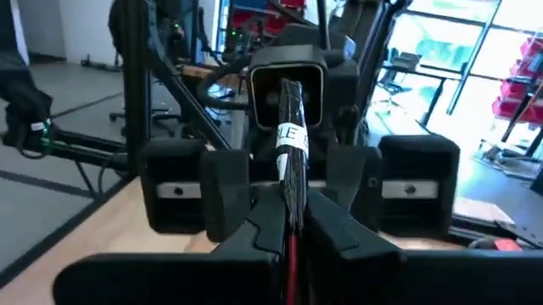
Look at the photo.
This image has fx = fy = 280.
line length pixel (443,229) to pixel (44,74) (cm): 445
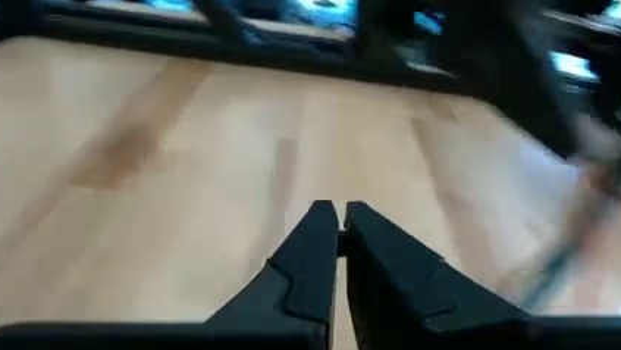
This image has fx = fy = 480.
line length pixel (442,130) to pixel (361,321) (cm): 33
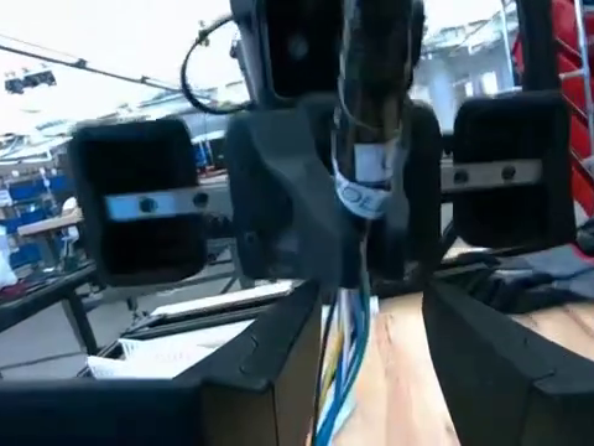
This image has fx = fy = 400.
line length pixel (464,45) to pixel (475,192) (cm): 397
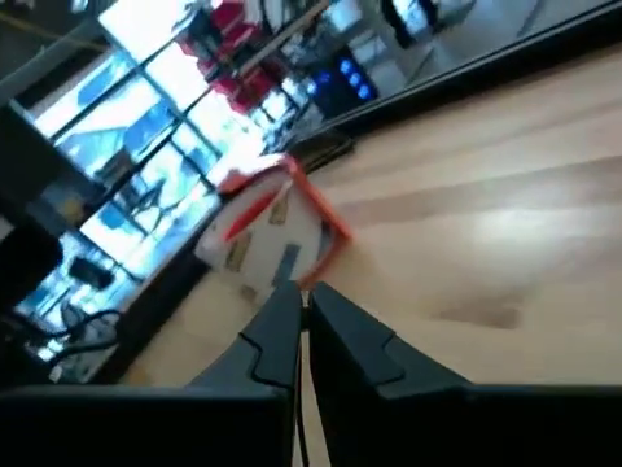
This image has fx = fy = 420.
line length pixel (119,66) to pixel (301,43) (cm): 146
